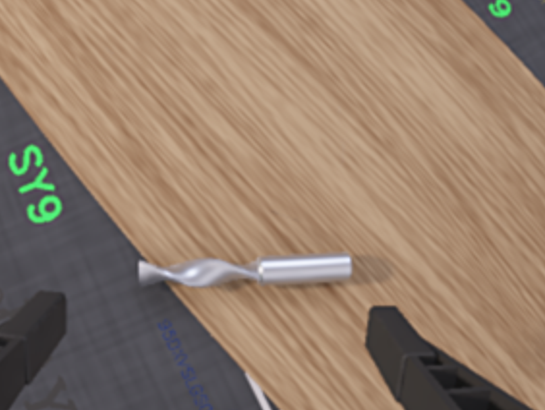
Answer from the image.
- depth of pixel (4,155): 0.234 meters
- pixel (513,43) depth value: 0.291 meters
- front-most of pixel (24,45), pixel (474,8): Pixel (24,45)
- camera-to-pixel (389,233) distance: 0.255 meters
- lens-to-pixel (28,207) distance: 0.232 meters
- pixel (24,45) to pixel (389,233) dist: 0.189 meters
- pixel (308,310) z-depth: 0.242 meters
